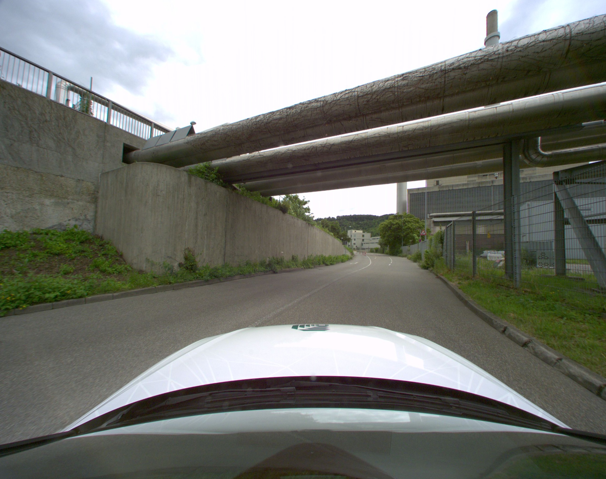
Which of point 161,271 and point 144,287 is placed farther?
point 161,271

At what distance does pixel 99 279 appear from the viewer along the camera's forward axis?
19.8 ft

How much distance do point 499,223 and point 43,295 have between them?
11.8 m

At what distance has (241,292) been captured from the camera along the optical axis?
6962 mm

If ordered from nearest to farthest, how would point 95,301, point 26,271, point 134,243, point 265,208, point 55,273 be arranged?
1. point 95,301
2. point 26,271
3. point 55,273
4. point 134,243
5. point 265,208

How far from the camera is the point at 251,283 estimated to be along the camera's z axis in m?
8.59

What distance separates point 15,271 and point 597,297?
12800mm

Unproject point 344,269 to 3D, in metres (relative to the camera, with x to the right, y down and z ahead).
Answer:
(2.58, 2.15, 15.95)

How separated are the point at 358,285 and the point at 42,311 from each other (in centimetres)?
820

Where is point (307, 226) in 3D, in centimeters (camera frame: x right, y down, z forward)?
(6, -99, 2014)

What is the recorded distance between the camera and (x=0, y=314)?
4.45 meters

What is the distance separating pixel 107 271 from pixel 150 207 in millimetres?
2496

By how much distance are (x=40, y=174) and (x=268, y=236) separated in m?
9.84

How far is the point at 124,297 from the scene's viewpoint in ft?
19.8

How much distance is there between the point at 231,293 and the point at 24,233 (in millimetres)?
6923

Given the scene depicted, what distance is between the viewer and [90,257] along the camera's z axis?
762cm

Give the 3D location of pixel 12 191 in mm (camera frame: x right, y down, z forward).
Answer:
(-10121, -1575, 7799)

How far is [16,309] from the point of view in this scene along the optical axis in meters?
4.60

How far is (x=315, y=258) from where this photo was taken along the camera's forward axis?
1918 cm

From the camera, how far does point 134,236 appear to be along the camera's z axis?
8.15 meters

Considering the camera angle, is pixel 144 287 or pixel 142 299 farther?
pixel 144 287

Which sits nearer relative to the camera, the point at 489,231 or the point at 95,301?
the point at 95,301

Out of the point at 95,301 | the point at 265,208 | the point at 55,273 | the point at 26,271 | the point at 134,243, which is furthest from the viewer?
the point at 265,208
